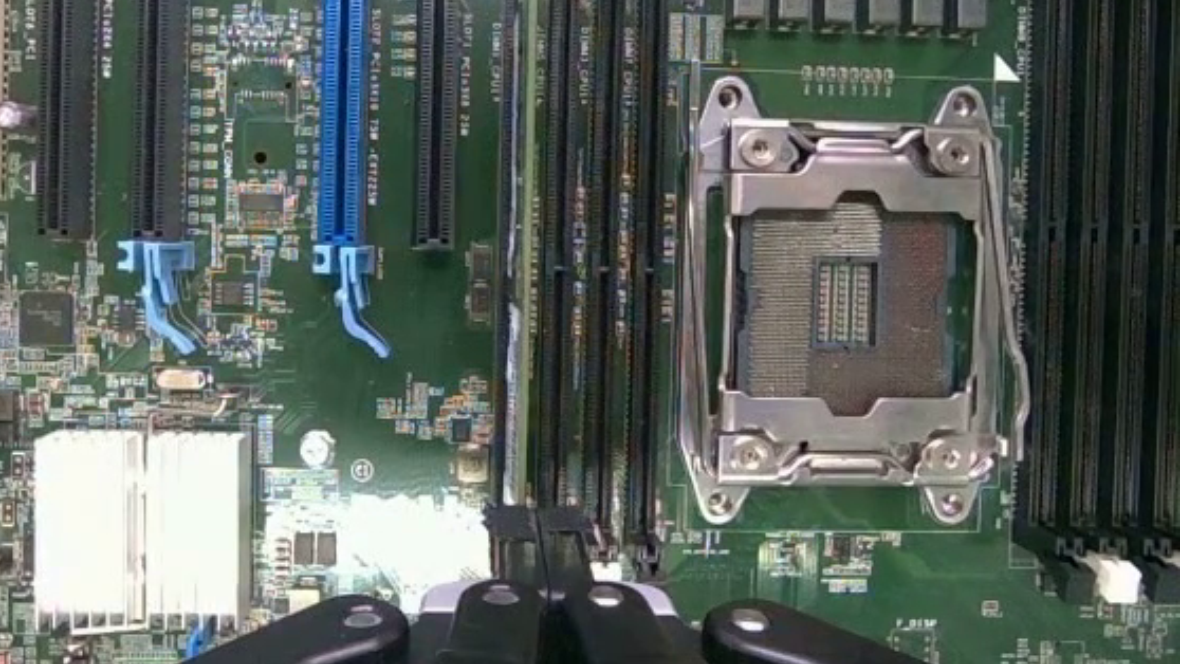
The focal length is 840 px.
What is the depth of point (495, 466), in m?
0.191
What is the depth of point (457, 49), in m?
0.189
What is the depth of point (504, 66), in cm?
19.1
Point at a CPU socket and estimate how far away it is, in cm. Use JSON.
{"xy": [853, 286], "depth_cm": 19.3}
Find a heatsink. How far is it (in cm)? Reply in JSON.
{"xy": [140, 529], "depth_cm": 18.0}
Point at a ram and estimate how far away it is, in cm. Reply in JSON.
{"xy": [531, 178], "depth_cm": 18.7}
